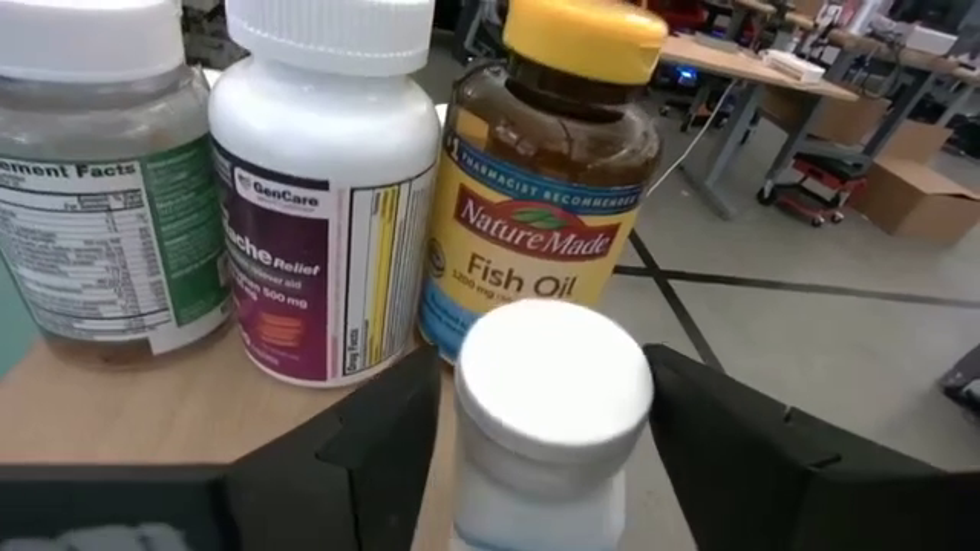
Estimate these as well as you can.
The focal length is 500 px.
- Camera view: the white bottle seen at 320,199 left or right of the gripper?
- Left
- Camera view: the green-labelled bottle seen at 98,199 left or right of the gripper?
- Left
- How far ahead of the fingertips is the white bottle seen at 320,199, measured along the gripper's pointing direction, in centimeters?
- 3.8 centimeters
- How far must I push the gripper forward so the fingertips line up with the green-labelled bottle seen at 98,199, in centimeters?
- 3.7 centimeters
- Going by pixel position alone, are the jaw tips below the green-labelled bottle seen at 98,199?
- Yes
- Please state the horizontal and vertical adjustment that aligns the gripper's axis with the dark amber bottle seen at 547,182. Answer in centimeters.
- 0.6 centimeters right / 3.0 centimeters up
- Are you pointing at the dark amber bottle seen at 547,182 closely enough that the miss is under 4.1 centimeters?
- Yes
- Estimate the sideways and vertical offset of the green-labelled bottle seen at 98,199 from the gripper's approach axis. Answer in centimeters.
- 11.8 centimeters left / 2.9 centimeters up
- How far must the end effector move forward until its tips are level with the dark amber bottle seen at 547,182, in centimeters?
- 5.2 centimeters
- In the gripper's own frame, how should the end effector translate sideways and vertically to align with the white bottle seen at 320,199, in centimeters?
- 5.7 centimeters left / 2.8 centimeters up
